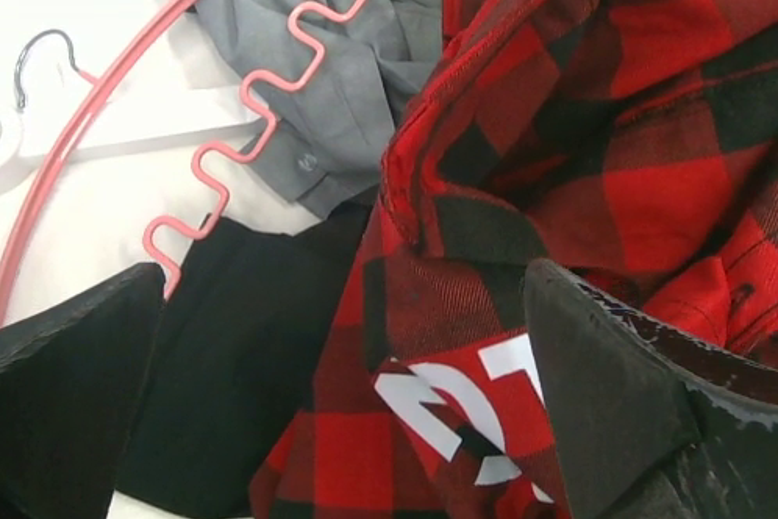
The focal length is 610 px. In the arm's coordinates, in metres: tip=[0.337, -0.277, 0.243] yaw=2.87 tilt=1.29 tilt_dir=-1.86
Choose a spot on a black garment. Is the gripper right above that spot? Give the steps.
Black garment: pixel (246, 324)
Spot straight below the gripper: (335, 390)
Error right in the picture ≈ -0.050 m
Error up in the picture ≈ 0.032 m
Picture right, in the arm's axes = (cos(yaw), sin(yaw)) = (cos(2.87), sin(2.87)) = (-0.963, 0.268)
Picture up, in the arm's axes = (-sin(yaw), cos(yaw)) = (-0.268, -0.963)
Move = error right * picture right + error up * picture up = -0.050 * (-0.963, 0.268) + 0.032 * (-0.268, -0.963) = (0.040, -0.044) m
Goal = tip + move = (0.337, -0.277) + (0.040, -0.044) = (0.377, -0.321) m
Length of the move = sqrt(0.040^2 + (-0.044)^2) = 0.059 m
Lined up (within 0.02 m)? 0.059 >= 0.02, so no
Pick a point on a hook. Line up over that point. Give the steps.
Hook: pixel (50, 32)
Spot straight below the gripper: (335, 390)
Error right in the picture ≈ -0.193 m
Error up in the picture ≈ 0.218 m
Picture right, in the arm's axes = (cos(yaw), sin(yaw)) = (cos(2.87), sin(2.87)) = (-0.963, 0.268)
Picture up, in the arm's axes = (-sin(yaw), cos(yaw)) = (-0.268, -0.963)
Move = error right * picture right + error up * picture up = -0.193 * (-0.963, 0.268) + 0.218 * (-0.268, -0.963) = (0.127, -0.262) m
Goal = tip + move = (0.337, -0.277) + (0.127, -0.262) = (0.464, -0.539) m
Length of the move = sqrt(0.127^2 + (-0.262)^2) = 0.291 m
Lined up to begin with (within 0.02 m)? 0.291 >= 0.02, so no
